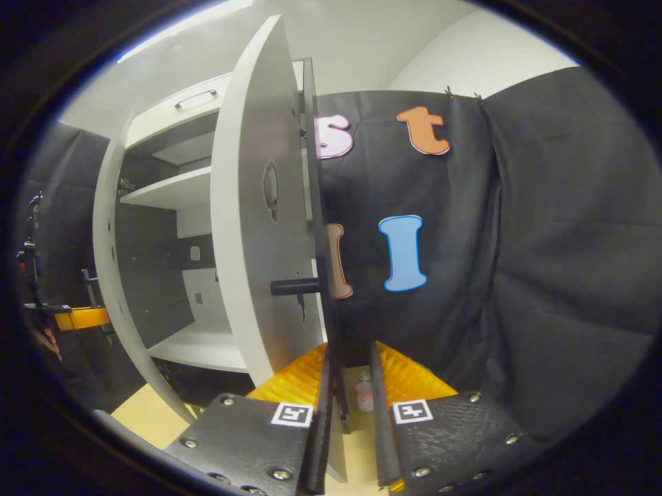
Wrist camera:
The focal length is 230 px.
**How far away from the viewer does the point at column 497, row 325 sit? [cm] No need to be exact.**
Maybe 60 cm.

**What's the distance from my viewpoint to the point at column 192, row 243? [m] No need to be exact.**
Roughly 0.61 m.

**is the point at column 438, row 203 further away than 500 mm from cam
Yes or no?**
Yes.

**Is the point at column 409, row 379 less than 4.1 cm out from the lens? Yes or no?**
No.

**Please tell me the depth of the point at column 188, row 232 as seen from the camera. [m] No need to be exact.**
Roughly 0.60 m from the viewpoint.

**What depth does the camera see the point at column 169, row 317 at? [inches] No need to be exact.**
Depth: 19 in.

